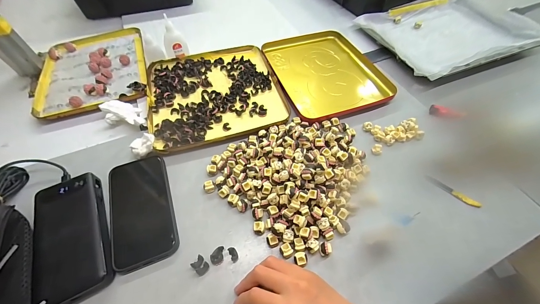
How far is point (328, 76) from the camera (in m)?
0.480
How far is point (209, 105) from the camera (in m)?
0.439
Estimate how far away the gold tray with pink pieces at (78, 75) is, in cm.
49.0
